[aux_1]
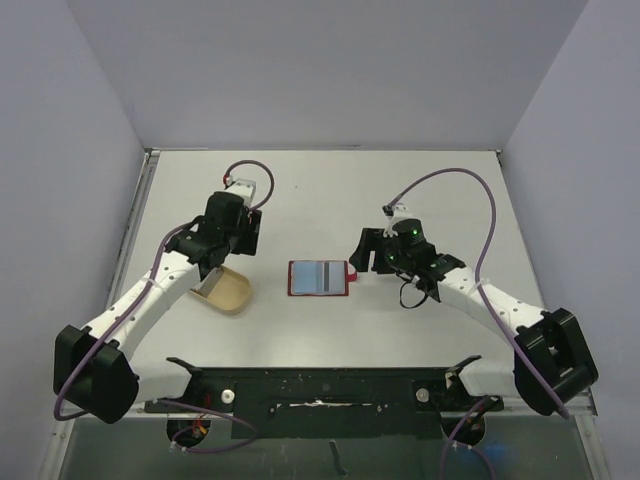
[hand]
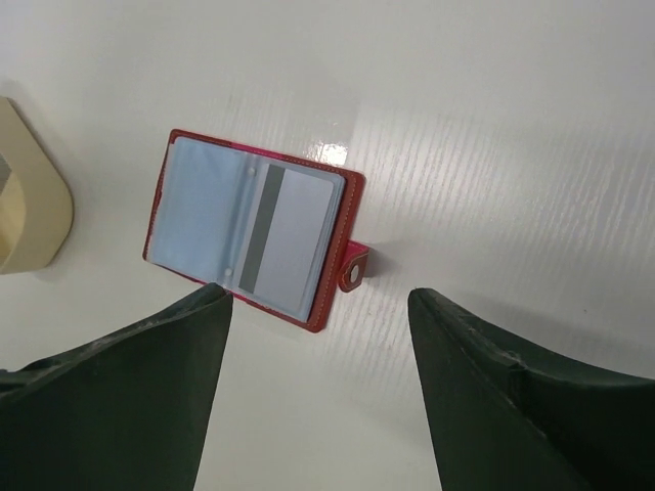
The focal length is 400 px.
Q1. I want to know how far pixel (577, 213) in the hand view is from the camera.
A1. Pixel (577, 213) in the hand view appears at a camera distance of 0.20 meters.

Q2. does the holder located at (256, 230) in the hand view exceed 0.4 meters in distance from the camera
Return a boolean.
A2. False

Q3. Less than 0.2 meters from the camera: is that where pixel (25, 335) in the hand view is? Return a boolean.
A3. False

